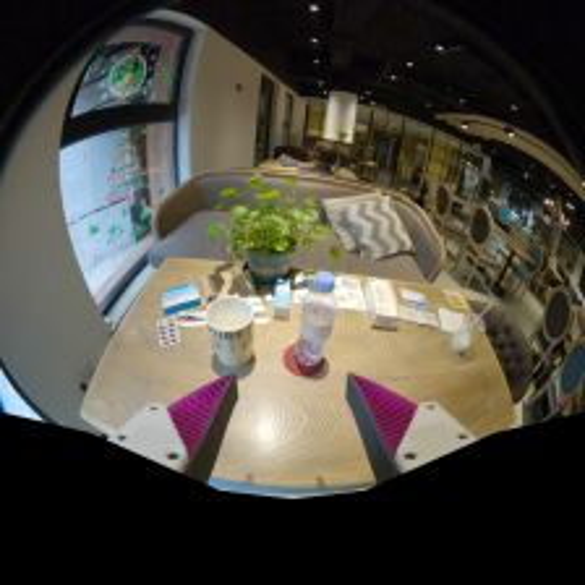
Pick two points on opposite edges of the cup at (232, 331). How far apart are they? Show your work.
Physical size ≈ 7.3 cm
Edge pixels: (210, 333), (252, 330)
Size in the image = sqrt((252 - 210)^2 + (333 - 330)^2) = 42 px
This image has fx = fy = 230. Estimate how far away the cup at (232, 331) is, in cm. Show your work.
Depth = focal length * physical size / size in the image = 230 * 7.3 / 42 = 40.0 cm
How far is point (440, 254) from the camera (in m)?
1.125
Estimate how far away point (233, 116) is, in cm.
196.2
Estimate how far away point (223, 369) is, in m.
0.442
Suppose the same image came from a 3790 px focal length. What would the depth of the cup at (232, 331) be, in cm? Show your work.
Depth = focal length * physical size / size in the image = 3790 * 7.3 / 42 = 658.7 cm
